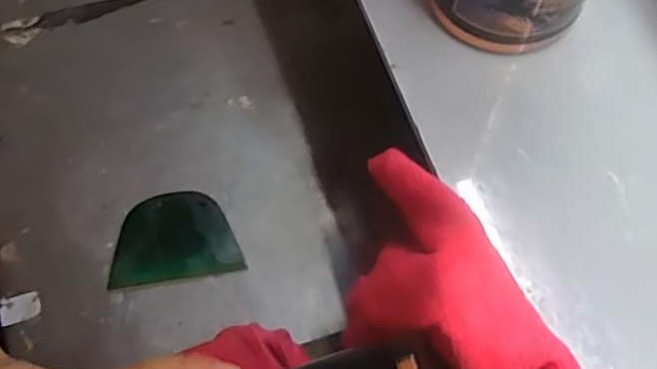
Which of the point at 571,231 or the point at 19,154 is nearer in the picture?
the point at 571,231

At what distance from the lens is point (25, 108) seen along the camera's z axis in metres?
0.44

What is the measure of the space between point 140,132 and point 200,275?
113 millimetres

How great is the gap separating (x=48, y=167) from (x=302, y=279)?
0.610 feet

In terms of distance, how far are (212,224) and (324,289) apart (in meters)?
0.08

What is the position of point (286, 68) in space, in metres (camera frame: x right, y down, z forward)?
(-0.031, -0.084, 0.464)

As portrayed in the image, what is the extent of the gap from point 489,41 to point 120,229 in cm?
25.0

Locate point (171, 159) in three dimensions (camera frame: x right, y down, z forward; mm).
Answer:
(-106, -17, 434)

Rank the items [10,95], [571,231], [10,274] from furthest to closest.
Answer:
[10,95] → [10,274] → [571,231]

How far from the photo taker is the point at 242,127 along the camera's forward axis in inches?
17.61

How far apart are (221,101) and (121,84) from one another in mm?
71

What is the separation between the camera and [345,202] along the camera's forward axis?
419mm

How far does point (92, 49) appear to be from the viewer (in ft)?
1.53

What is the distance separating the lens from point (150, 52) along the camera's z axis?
1.534 ft

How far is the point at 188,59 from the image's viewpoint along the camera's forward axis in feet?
1.53

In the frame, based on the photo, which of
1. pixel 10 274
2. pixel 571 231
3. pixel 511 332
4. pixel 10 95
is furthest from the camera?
pixel 10 95

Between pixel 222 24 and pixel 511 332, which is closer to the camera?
pixel 511 332

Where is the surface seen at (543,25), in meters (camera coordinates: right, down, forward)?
(0.103, -0.076, 0.308)

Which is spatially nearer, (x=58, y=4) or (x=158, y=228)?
(x=158, y=228)

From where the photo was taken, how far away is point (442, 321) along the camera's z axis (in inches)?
9.88

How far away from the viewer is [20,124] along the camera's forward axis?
0.44 metres

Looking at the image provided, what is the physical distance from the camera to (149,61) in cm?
46.3

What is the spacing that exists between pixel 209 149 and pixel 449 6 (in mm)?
197
